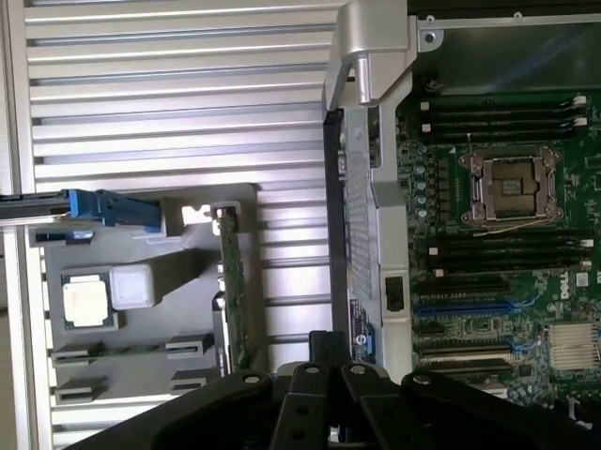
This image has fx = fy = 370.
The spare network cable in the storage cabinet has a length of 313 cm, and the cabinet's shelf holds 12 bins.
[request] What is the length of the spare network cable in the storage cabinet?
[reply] The spare network cable has a length of 313 cm.
[request] Give me the depth of the point located at <231, 291>. (Unit: meters)
[reply] 0.310 m.
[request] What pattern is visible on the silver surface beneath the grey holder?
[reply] The silver surface has a pattern of parallel horizontal ridges and grooves.
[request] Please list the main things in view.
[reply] Computer chassis, green circuit board, grey holder with parts, ridged metal surface, black gripper
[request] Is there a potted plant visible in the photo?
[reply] No, there is no potted plant visible in the photo.
[request] What's the range from the camera to the point at <177, 84>, in meters?
[reply] 0.377 m.
